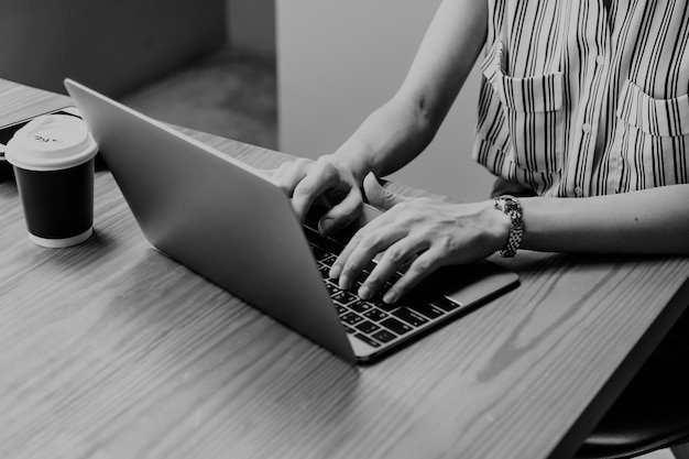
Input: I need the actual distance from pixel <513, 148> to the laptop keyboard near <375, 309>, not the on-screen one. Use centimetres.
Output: 39.3 centimetres
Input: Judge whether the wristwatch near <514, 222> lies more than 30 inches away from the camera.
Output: Yes
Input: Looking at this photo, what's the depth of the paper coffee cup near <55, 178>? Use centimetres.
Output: 101.3 centimetres
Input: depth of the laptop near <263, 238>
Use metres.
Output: 0.894 metres
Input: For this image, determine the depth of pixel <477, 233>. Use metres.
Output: 1.017 metres
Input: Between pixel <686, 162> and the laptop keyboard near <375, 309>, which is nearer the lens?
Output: The laptop keyboard near <375, 309>
